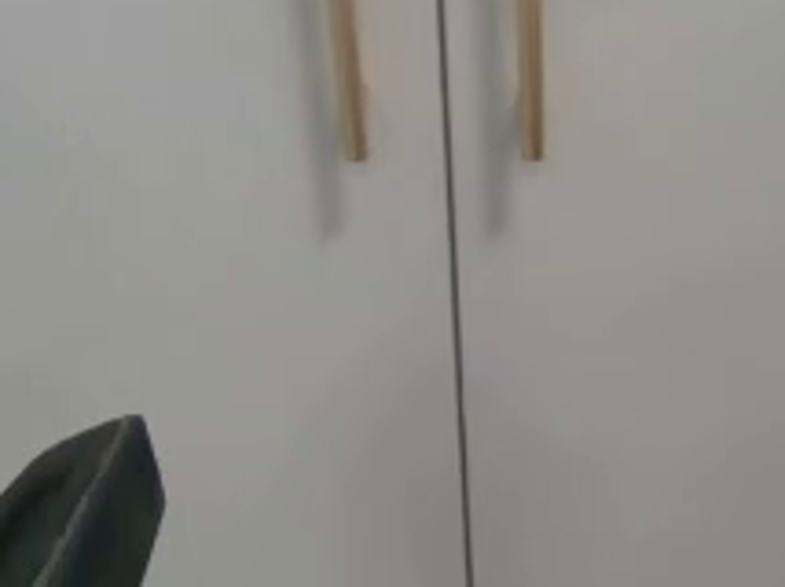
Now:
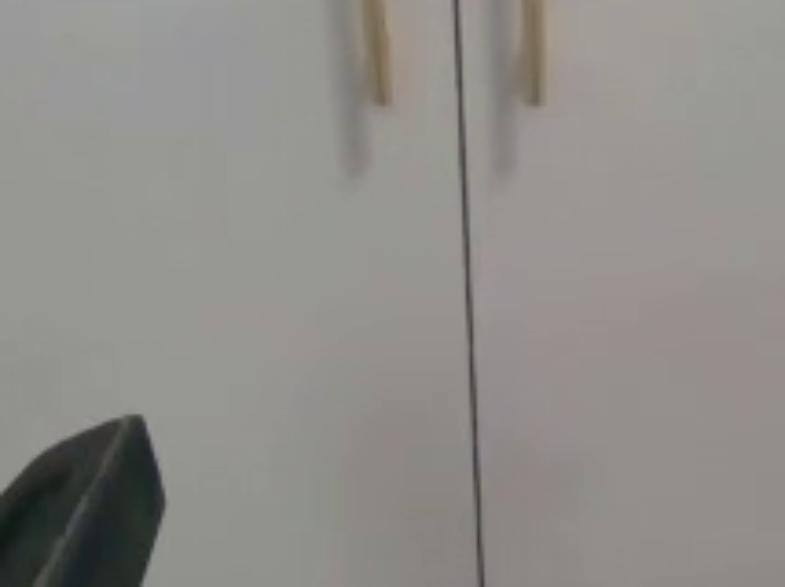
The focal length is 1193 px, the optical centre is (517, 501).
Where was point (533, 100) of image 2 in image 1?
[531, 154]
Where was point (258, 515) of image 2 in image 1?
out of view
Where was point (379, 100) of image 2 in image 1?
[355, 156]
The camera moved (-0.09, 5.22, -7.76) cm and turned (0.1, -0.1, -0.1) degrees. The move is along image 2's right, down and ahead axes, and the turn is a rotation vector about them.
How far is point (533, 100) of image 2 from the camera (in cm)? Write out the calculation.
Match in image 1: (531, 154)
Lens distortion: small
With the camera's turn undone = (531, 154) rotated by (-0.1, 0.1, 0.1) degrees = (534, 156)
Shift in y = 156 − 100 = 56 px
Pixels from centre = 156 − 501 = -345 px
Depth = (focal length × move down − pixels from centre × move ahead) ÷ shift = (1193 × 5.22 − (-345) × (-7.76)) ÷ 56 = (6227.46 − 2677.2) ÷ 56 = 3550.26 ÷ 56 = 63.4 cm
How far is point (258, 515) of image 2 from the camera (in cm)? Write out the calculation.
Match in image 1: out of view, so can't triangulate
Depth by eye ≈ 79.2 cm
